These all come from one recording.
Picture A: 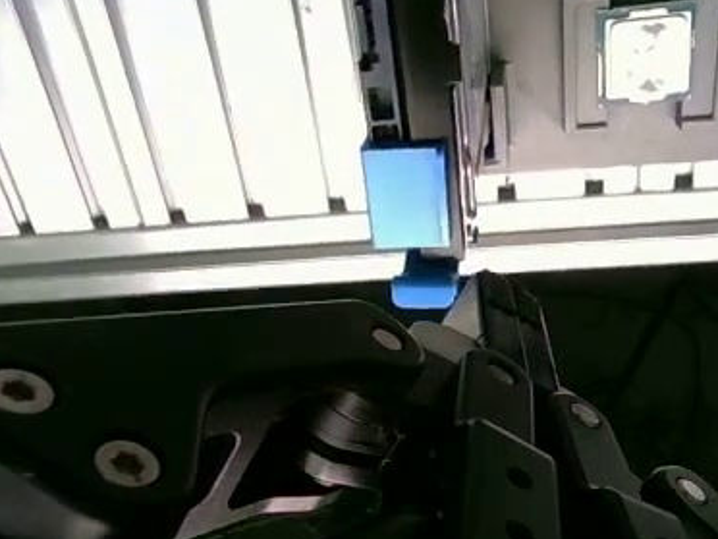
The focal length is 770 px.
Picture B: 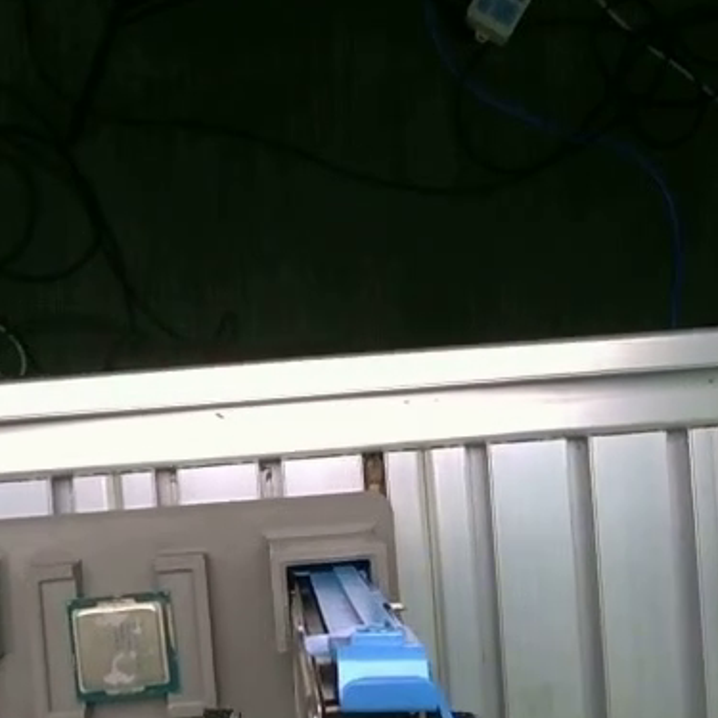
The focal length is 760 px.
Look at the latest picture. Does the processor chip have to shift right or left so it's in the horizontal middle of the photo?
right
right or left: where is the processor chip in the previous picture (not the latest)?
right
